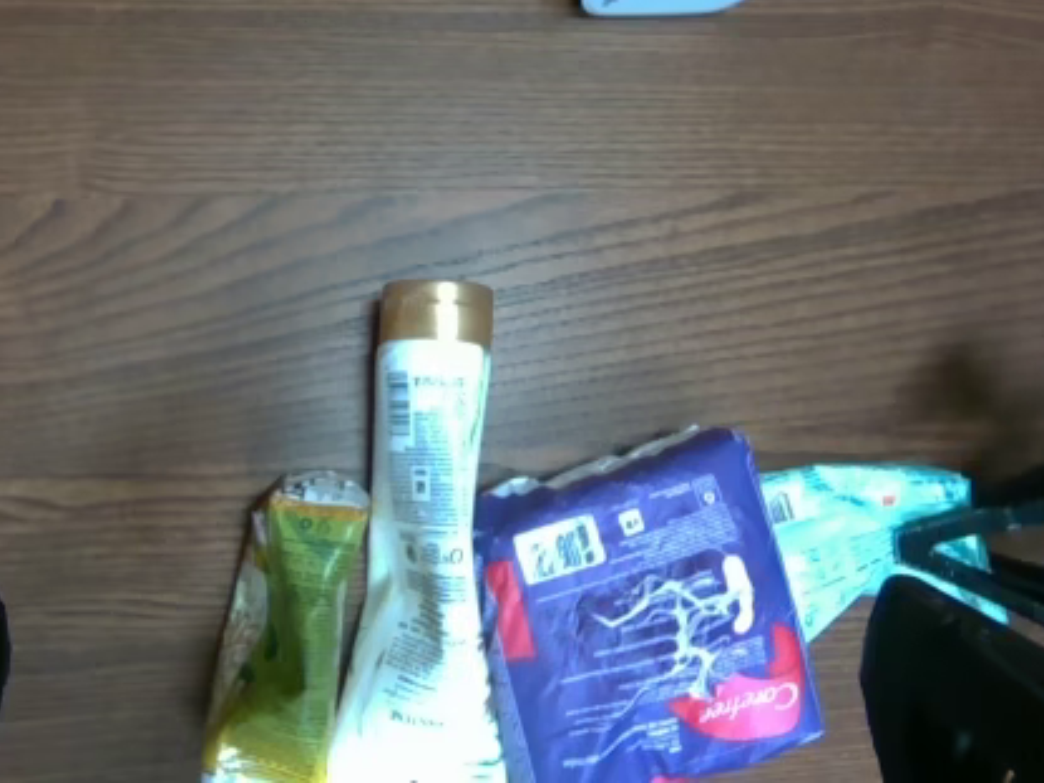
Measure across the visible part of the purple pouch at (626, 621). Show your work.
Real size ≈ 12.1 cm
Edges: (488, 655), (786, 583)
Size in the image = √((786 - 488)² + (655 - 583)²) = 307 px
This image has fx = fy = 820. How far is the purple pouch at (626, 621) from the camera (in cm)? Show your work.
Distance = focal length × real size / size in the image = 820 × 12.1 / 307 = 32.3 cm
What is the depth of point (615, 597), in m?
0.313
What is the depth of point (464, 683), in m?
0.314
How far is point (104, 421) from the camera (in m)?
0.354
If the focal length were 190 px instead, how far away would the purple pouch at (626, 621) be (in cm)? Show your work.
Distance = focal length × real size / size in the image = 190 × 12.1 / 307 = 7.5 cm
